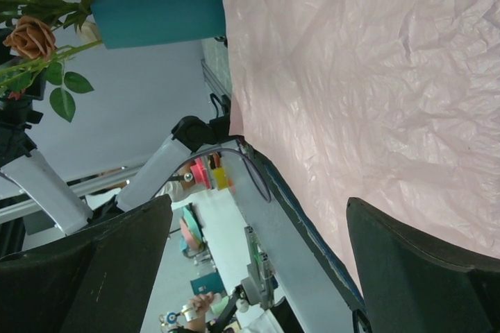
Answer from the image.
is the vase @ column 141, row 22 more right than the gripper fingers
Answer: No.
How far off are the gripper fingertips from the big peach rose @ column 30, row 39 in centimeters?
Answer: 39.5 cm.
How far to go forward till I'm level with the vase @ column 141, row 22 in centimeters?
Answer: 37.9 cm.
